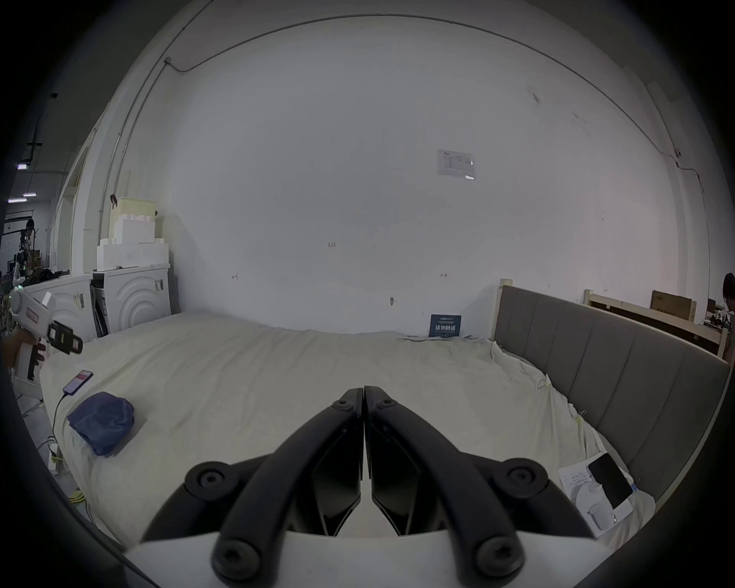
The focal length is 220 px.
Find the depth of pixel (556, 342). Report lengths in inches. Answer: From the lens, pixel (556, 342) is about 21.3 in away.
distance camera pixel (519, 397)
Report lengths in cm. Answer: Seen from the camera, pixel (519, 397) lies at a depth of 50.4 cm.
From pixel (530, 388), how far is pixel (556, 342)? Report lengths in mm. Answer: Pixel (530, 388) and pixel (556, 342) are 179 mm apart.
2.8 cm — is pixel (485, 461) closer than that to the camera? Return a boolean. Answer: False
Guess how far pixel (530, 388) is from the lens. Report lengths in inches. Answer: From the viewpoint of this photo, pixel (530, 388) is 21.0 in away.
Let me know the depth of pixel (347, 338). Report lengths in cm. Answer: The camera sees pixel (347, 338) at a depth of 106.3 cm.
